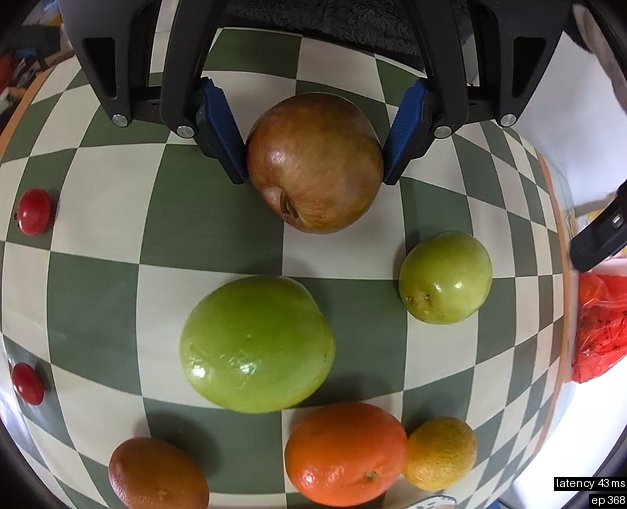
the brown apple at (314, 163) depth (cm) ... 8.6
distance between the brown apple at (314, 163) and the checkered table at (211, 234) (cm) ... 7.3
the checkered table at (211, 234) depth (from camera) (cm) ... 12.4
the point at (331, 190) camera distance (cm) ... 9.0
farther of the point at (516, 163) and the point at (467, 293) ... point at (516, 163)
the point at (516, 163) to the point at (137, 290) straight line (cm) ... 46.4
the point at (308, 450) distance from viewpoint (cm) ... 8.0
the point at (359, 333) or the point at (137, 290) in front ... point at (137, 290)
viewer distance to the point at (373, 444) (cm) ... 7.5
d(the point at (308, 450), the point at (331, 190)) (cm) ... 11.5
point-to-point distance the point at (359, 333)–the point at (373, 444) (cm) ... 7.1
